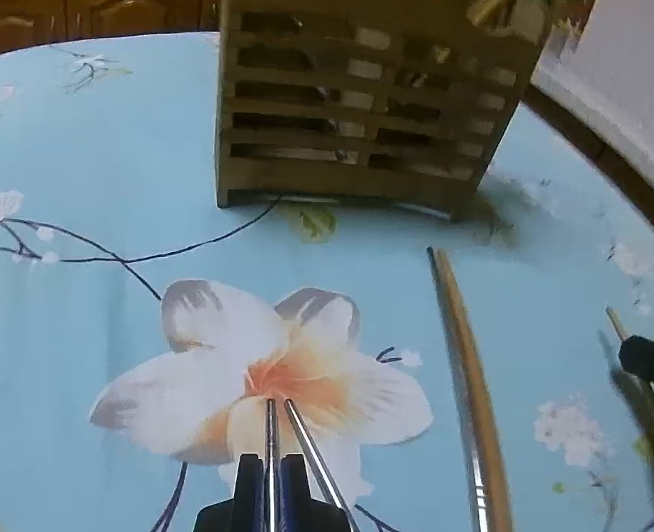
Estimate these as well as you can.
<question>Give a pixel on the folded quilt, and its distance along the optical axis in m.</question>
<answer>I can't spot any folded quilt.</answer>
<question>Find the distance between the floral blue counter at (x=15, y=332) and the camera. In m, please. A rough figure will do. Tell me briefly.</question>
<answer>Approximately 0.14 metres.</answer>
